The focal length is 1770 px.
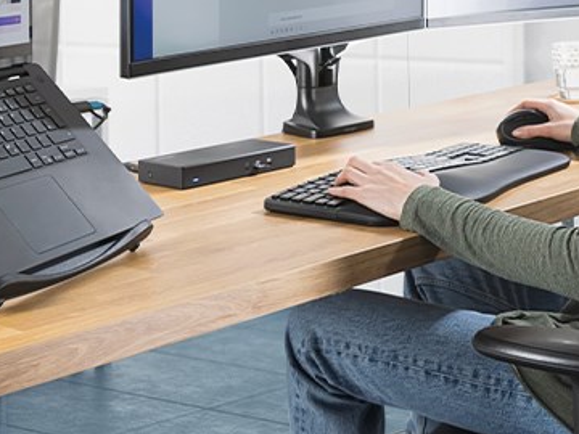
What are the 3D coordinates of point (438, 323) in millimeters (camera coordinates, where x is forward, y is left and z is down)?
(1979, -166, 120)

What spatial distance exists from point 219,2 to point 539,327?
32.1 inches

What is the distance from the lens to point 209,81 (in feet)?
15.0

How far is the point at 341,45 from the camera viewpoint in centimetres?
267

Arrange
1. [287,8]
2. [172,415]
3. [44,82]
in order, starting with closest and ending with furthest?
[44,82] → [287,8] → [172,415]

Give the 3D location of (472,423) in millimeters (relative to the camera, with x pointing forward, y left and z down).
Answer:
(1923, -198, 224)

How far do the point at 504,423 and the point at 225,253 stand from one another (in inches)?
13.7

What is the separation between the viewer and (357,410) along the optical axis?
6.79 feet

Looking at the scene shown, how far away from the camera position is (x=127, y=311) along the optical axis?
165 cm

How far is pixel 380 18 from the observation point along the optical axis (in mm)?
2686

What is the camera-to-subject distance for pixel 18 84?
6.41 ft

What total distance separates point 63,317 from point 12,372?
120 millimetres

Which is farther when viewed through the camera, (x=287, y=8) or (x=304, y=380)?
(x=287, y=8)

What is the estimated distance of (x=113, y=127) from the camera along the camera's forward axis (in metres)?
4.56

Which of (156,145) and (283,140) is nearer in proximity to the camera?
(283,140)

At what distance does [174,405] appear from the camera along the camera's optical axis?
12.8ft

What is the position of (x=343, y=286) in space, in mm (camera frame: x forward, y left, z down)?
(1848, -56, 73)

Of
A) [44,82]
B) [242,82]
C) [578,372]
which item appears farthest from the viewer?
[242,82]

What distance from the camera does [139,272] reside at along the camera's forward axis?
1.81 meters

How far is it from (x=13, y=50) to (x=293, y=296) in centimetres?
45

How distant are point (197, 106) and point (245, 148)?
2159 mm

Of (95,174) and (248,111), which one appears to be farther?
(248,111)

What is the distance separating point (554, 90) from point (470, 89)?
1126mm
